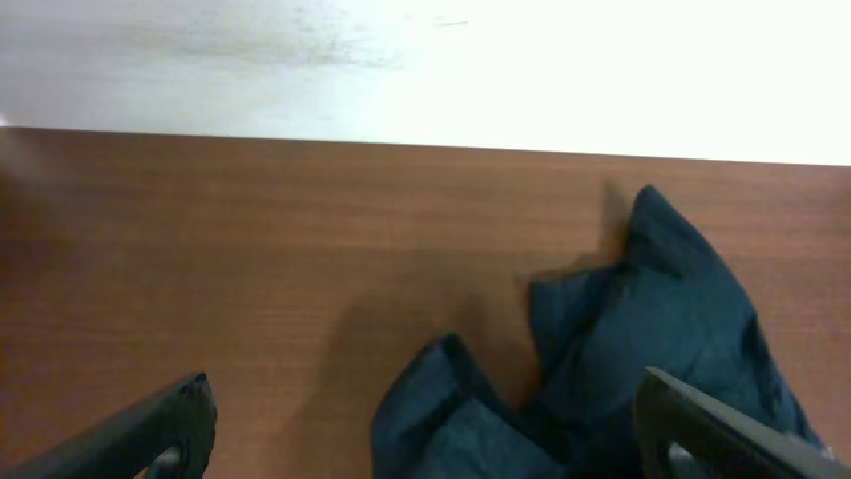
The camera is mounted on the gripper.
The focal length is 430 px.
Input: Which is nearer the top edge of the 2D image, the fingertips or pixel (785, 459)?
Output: the fingertips
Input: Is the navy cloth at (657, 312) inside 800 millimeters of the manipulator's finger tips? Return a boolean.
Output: true
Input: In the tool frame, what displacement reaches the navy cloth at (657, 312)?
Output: right by 230 millimeters, down by 180 millimeters, forward by 283 millimeters
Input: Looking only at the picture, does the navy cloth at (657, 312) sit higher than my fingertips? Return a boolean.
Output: true
